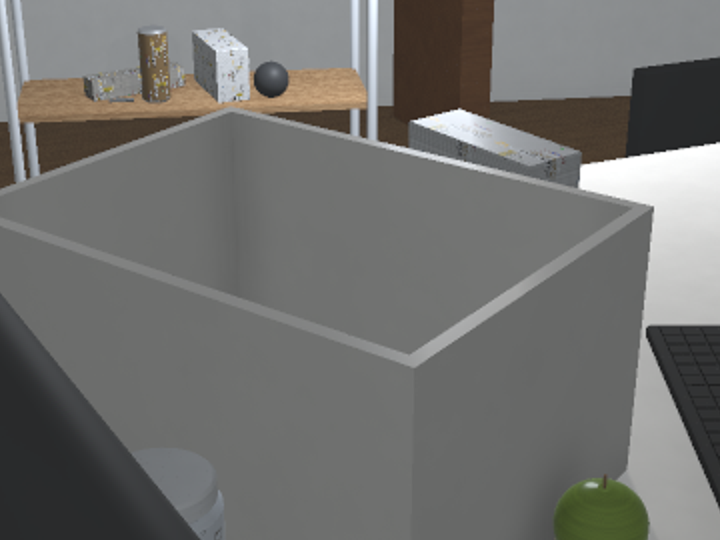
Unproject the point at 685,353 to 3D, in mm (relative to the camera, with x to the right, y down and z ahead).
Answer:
(288, 74, 1180)

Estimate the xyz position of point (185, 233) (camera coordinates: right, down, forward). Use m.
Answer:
(-0.149, -0.032, 1.140)

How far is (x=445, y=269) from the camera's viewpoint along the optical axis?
3.497 ft

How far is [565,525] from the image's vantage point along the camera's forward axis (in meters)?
0.900

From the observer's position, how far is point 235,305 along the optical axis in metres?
0.799

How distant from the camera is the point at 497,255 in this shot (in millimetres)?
1030

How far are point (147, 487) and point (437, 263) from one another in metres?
0.824

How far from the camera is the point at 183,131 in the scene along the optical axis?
3.632ft

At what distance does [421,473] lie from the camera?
0.763 meters

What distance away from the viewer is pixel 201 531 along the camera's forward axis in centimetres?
74.1

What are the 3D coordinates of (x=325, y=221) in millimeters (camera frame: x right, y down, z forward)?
(-30, -41, 1127)

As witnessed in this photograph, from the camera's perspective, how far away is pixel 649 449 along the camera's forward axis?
1.065m

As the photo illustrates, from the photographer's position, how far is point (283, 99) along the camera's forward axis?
8.213 feet
